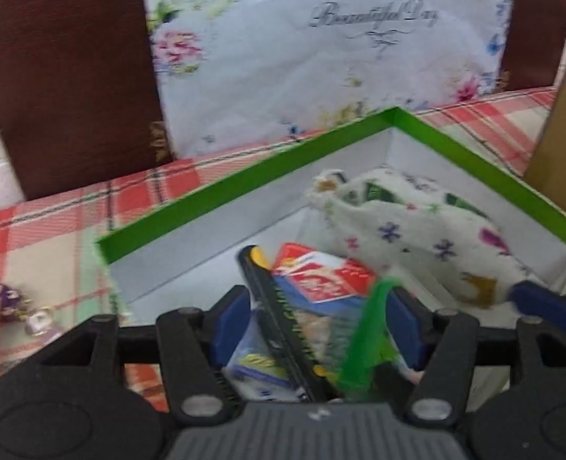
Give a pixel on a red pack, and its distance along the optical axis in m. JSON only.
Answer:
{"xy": [321, 279], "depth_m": 0.219}

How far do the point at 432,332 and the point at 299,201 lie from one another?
0.227 metres

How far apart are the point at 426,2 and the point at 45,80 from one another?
41.0cm

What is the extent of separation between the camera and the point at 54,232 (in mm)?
314

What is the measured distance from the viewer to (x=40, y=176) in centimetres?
34.0

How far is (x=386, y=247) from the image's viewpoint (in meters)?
0.211

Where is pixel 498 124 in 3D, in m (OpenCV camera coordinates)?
(0.281, -0.136, 0.442)

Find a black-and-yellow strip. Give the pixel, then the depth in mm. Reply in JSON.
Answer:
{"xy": [274, 305], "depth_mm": 195}

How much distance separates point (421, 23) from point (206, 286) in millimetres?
371

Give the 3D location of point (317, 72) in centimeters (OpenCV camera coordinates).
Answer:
(3.5, -16.7, 38.7)

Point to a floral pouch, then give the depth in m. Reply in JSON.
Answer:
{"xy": [410, 227], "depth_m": 0.206}

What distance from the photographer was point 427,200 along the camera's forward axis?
210 mm

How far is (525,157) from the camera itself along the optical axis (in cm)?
39.0

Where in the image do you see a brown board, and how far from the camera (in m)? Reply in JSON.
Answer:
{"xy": [61, 65], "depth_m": 0.279}

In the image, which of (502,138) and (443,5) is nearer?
(443,5)

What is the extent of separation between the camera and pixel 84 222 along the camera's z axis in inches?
12.74

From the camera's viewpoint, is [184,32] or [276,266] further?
[184,32]

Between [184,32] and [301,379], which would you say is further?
[184,32]

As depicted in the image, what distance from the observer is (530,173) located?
287 mm

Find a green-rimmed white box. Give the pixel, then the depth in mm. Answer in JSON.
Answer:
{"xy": [233, 190], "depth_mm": 265}

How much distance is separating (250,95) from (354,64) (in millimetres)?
122

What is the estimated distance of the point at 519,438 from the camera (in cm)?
4.7

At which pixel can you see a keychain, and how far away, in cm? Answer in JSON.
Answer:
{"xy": [9, 310], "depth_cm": 23.7}
